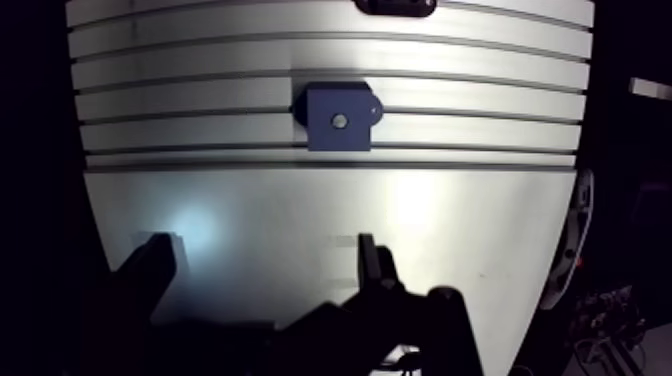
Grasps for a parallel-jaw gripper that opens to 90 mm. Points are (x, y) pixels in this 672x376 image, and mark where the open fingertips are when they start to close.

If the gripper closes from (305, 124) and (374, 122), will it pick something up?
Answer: Yes

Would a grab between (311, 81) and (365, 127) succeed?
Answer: No

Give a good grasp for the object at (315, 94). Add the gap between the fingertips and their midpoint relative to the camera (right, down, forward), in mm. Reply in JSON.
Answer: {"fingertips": [[302, 115], [375, 116]], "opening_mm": 90, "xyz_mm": [8, -101, 465]}

